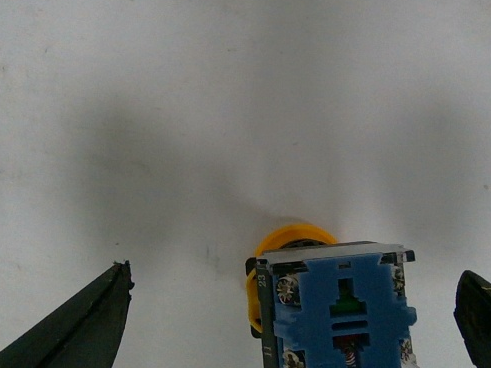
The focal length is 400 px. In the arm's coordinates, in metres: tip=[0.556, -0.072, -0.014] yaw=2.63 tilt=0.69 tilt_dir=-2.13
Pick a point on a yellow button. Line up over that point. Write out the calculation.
Yellow button: at (343, 321)
Going straight down, the gripper lands at: (288, 267)
Offset right in the image: about 0.010 m
Offset up in the image: about -0.012 m
Image right, in the arm's axes = (cos(yaw), sin(yaw)) = (cos(2.63), sin(2.63)) = (-0.872, 0.490)
Image up, in the arm's axes = (-sin(yaw), cos(yaw)) = (-0.490, -0.872)
Move = offset right * image right + offset up * image up = 0.010 * (-0.872, 0.490) + (-0.012) * (-0.490, -0.872) = (-0.003, 0.015) m
New position = tip + move = (0.556, -0.072) + (-0.003, 0.015) = (0.553, -0.057) m
Distance to move = sqrt((-0.003)^2 + 0.015^2) = 0.015 m
Lined up before moving (within 0.02 m)? 0.015 < 0.02, so yes
